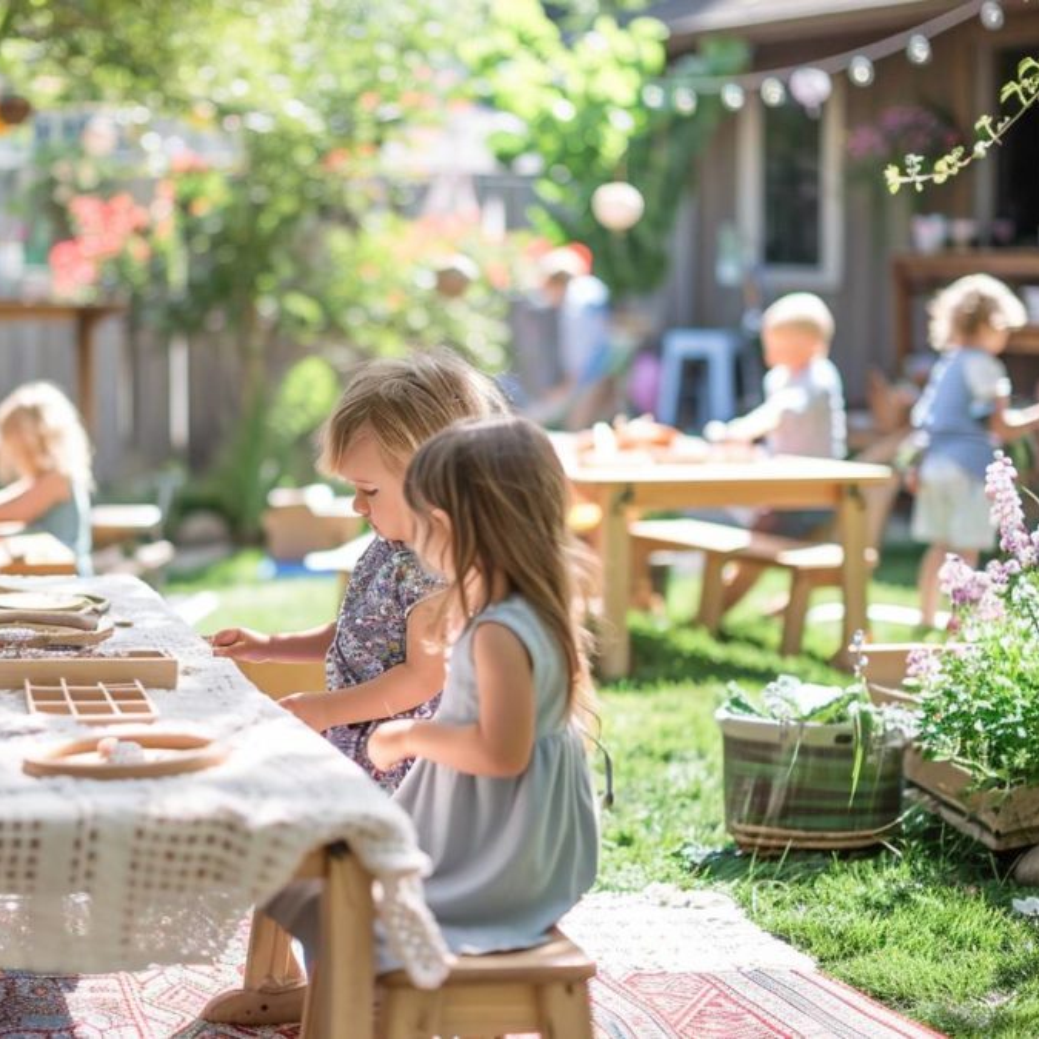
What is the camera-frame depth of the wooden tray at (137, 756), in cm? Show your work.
Edges: (25, 757), (225, 757)
Real span across the line of sight ~ 27.1 cm
Span in pixels = 225 - 25 = 200 px
Focal length ~ 2060 px
Distance = focal length * real span / span in pixels = 2060 * 27.1 / 200 = 279.1 cm
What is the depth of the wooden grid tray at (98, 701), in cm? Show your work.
Edges: (25, 700), (154, 704)
Real span across the line of sight ~ 20.1 cm
Span in pixels = sqrt((154 - 25)**2 + (704 - 700)**2) = 129 px
Distance = focal length * real span / span in pixels = 2060 * 20.1 / 129 = 321.0 cm
